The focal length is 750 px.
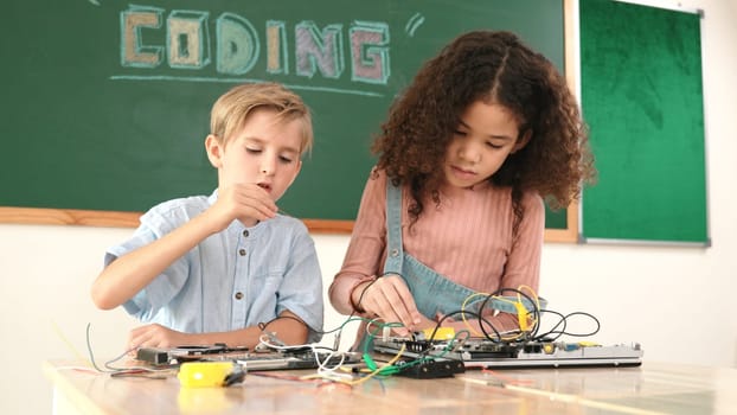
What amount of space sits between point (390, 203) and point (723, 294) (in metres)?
2.58

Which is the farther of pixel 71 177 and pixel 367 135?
pixel 367 135

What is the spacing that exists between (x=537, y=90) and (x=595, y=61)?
1.87m

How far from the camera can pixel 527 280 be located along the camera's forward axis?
1602 mm

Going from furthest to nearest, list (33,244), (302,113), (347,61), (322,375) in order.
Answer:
(347,61) > (33,244) > (302,113) > (322,375)

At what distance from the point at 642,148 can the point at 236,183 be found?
8.06 ft

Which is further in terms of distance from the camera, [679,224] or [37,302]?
[679,224]

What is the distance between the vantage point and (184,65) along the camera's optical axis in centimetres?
259

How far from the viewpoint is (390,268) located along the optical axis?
1.59 meters

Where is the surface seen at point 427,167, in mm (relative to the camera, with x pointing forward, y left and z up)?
(1590, -124, 84)

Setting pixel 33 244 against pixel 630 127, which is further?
pixel 630 127

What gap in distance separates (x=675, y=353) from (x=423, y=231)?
2283 mm

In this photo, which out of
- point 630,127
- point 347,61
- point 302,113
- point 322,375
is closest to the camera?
point 322,375

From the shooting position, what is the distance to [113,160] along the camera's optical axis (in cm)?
247

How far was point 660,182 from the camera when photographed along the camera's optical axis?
345 cm

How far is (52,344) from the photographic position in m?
2.39

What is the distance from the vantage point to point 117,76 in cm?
250

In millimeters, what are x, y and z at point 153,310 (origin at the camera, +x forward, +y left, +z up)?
(1489, 425, -202)

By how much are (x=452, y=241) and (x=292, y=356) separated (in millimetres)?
658

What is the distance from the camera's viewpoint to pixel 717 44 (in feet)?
11.9

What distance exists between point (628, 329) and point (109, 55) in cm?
242

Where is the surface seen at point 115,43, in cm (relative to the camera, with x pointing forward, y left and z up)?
(250, 84, 54)

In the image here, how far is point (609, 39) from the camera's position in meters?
3.38
